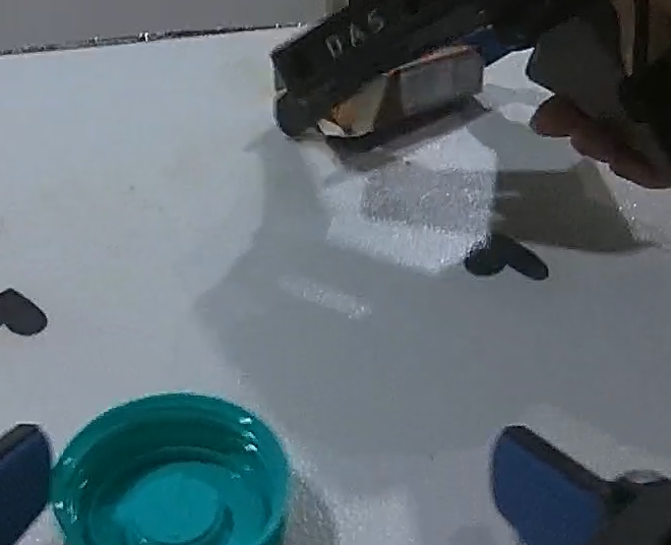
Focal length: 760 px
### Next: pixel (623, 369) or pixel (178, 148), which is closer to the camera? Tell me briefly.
Pixel (623, 369), by the look of it.

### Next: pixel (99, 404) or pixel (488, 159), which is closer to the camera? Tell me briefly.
Pixel (99, 404), by the look of it.

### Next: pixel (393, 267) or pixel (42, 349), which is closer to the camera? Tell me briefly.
Pixel (42, 349), by the look of it.

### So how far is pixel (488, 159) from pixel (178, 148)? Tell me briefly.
Somewhere around 130 mm.

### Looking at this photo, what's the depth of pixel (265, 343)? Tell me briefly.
Looks like 215 mm.

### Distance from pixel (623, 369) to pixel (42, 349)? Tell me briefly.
roughly 169 mm

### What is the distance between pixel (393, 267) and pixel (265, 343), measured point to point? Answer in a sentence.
I'd say 55 mm.

